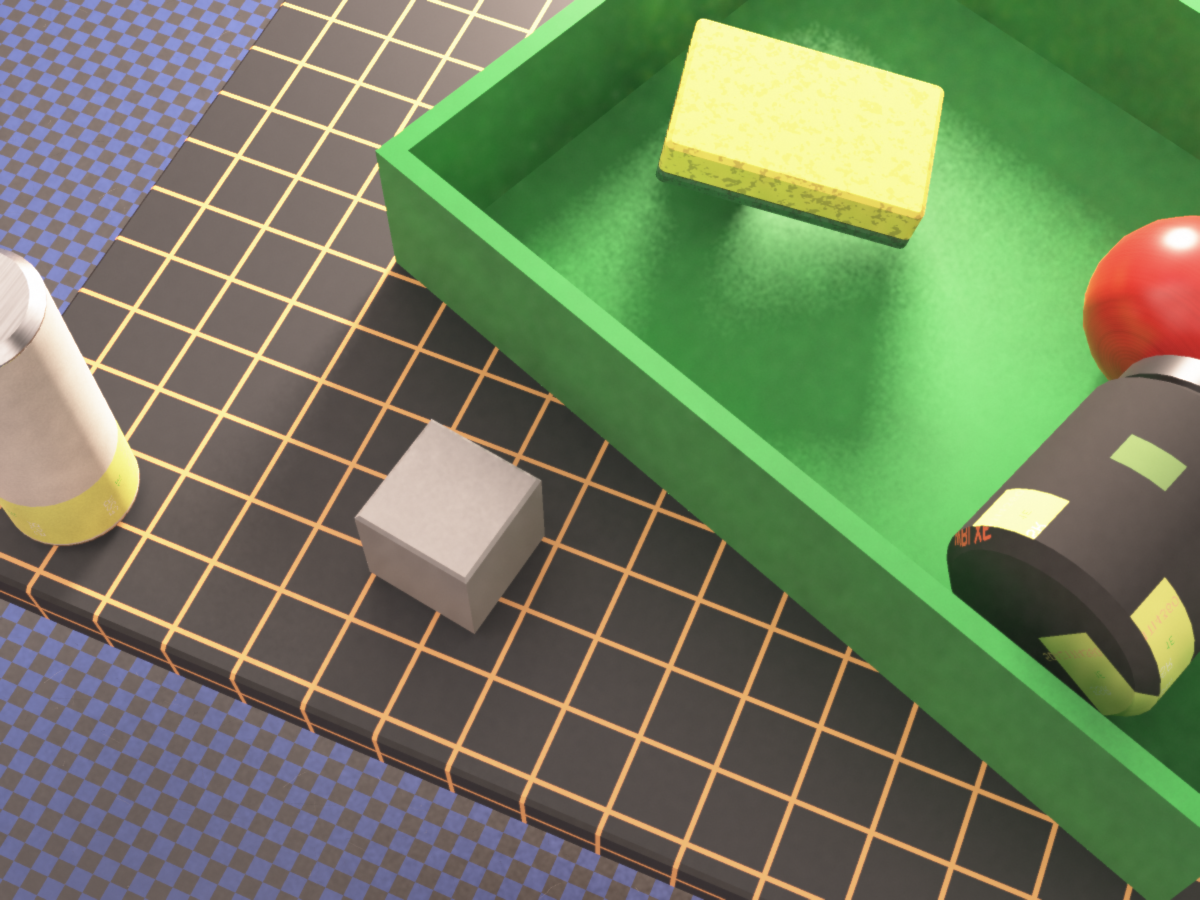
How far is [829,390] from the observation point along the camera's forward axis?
2.189 ft

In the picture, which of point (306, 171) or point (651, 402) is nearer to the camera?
point (651, 402)

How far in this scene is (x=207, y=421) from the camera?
0.66 m

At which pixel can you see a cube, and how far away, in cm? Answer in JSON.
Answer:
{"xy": [452, 525], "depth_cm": 58.5}

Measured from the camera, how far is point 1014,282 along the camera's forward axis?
27.32 inches

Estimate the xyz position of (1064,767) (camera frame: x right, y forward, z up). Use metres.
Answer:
(0.159, 0.548, -0.108)

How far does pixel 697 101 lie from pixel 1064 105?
0.642 feet

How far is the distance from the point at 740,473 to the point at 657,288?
0.14 m

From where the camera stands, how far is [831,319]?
68.4 centimetres

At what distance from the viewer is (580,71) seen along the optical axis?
69.7cm

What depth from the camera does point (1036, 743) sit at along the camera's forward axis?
1.810ft

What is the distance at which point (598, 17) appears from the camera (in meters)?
0.68

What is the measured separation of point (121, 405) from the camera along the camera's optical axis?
666 mm

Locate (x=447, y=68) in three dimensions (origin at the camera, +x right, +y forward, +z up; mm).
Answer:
(-72, 755, 180)

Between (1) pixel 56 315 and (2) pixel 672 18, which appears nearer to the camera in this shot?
(1) pixel 56 315

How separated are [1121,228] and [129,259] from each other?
0.44 m

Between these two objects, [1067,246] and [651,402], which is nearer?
[651,402]

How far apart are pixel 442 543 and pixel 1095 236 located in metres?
0.33
